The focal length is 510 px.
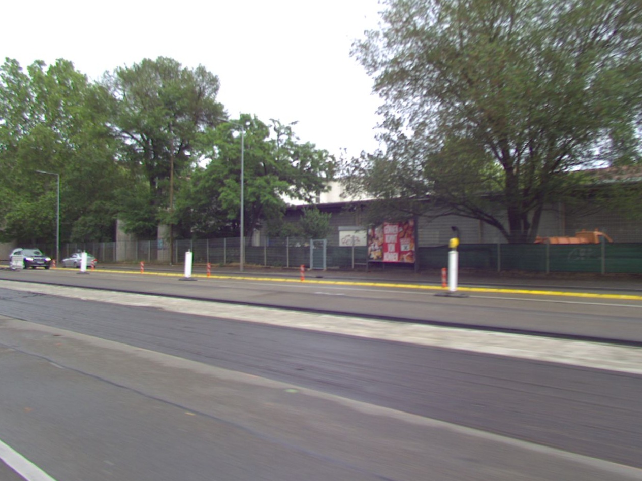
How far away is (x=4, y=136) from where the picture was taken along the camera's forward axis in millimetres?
63928

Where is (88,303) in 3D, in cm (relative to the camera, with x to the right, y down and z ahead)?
(-731, 194, 1601)

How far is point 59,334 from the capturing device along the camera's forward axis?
386 inches

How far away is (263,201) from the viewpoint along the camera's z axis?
37.2 meters

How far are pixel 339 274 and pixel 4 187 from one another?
5257 cm

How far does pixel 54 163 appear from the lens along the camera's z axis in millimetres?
62880

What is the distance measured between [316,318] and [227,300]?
429 centimetres

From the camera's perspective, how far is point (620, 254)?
76.1 feet

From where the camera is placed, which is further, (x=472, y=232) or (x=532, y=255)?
(x=472, y=232)

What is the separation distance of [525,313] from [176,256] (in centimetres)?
4152

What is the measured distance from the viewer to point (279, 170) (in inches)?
1534

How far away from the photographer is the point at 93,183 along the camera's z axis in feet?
233

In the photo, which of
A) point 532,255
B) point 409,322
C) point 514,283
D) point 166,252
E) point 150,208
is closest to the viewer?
point 409,322

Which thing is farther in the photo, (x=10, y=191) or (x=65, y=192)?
(x=10, y=191)

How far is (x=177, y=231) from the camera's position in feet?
165

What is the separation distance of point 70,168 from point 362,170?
57412mm

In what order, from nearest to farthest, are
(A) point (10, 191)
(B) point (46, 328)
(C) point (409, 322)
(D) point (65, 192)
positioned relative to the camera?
1. (C) point (409, 322)
2. (B) point (46, 328)
3. (D) point (65, 192)
4. (A) point (10, 191)

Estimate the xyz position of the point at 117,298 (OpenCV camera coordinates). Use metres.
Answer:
(-6.86, 1.90, 17.12)

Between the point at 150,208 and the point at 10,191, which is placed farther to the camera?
the point at 10,191

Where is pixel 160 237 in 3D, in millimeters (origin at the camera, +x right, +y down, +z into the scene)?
(-16123, -271, 51217)

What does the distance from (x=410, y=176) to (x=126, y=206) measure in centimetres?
3853

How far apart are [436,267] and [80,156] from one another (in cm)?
5399

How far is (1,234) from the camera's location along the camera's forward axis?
2868 inches
